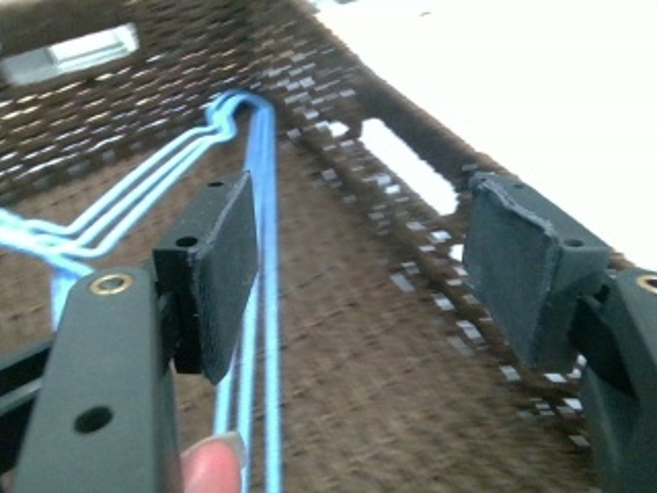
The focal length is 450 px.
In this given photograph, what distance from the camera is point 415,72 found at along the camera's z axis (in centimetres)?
43.6

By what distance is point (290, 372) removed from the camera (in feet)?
0.82

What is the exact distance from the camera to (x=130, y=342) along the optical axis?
0.209 ft

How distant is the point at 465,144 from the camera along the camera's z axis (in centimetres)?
20.9

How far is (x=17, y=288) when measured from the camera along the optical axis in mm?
271

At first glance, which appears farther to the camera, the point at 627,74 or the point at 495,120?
the point at 627,74

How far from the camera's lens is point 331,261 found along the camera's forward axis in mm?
295

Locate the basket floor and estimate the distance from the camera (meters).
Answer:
(358,401), 0.241 meters

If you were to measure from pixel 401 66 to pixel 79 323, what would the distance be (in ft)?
1.42

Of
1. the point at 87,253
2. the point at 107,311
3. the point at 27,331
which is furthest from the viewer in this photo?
the point at 87,253

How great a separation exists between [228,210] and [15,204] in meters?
0.29

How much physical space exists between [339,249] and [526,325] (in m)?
0.21

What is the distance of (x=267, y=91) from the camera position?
0.36m

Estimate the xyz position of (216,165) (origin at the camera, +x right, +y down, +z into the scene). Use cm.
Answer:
(-8.6, -6.2, 34.3)

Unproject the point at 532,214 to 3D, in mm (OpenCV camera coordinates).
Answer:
(41, -6, 88)

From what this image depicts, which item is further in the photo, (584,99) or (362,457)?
(584,99)

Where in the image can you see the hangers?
(265,194)

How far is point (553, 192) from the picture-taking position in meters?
0.35

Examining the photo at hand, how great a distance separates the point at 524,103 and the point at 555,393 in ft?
0.96
